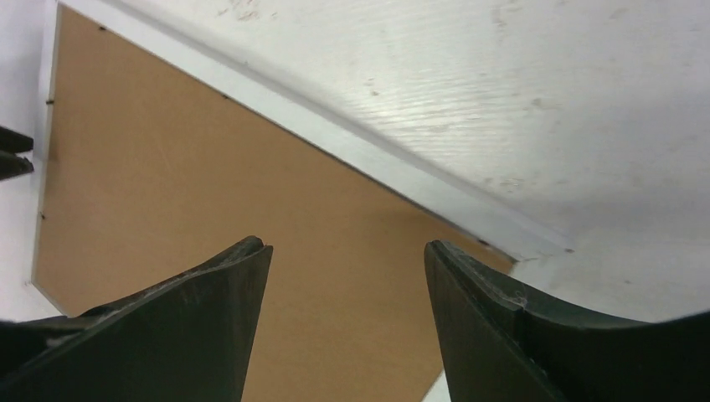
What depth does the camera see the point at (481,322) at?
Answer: 8.5cm
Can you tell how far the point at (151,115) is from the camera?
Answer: 29.4cm
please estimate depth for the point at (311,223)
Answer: 23.9cm
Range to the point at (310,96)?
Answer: 24.6cm
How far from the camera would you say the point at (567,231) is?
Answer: 19.5cm
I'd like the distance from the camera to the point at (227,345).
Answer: 10.1cm
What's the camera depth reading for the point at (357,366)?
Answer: 24.2cm
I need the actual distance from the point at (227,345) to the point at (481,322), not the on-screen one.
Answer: 6.8cm
